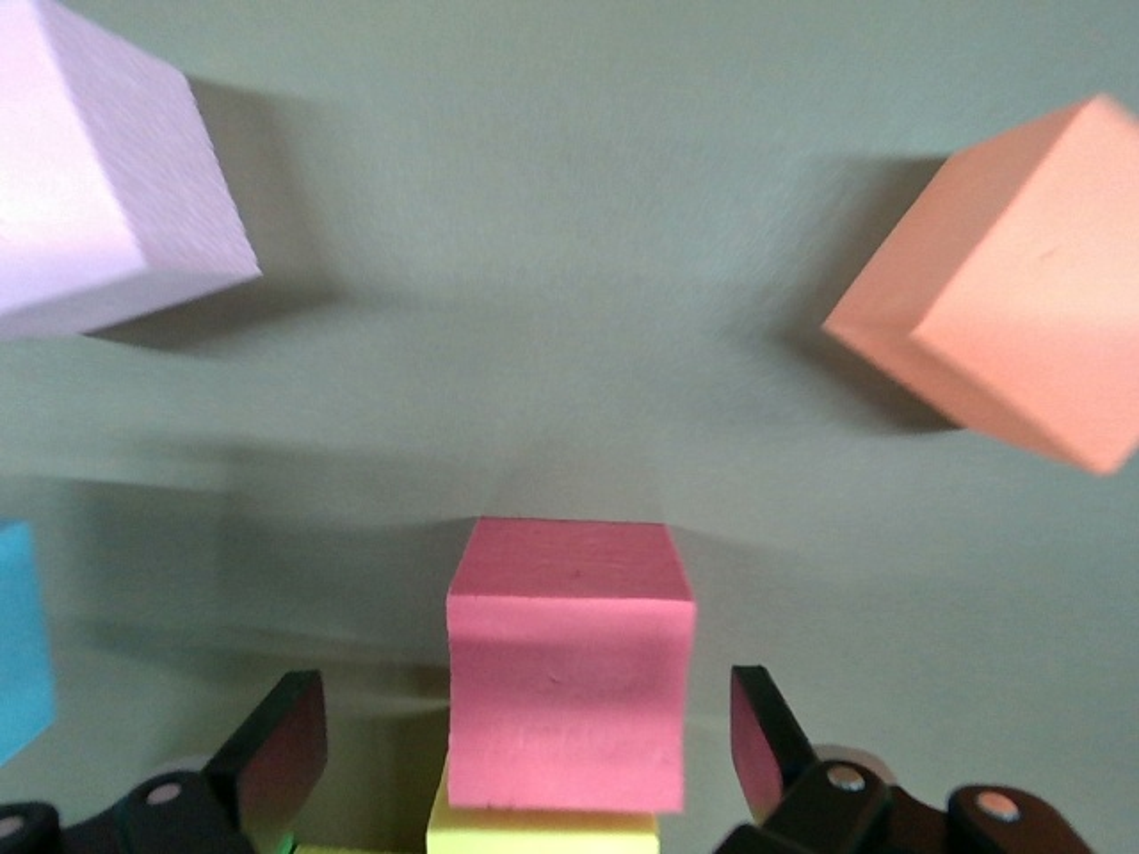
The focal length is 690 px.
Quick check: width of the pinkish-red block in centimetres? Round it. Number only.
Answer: 6
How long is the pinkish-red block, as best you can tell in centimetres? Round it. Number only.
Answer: 8
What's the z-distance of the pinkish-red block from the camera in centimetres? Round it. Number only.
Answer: 17
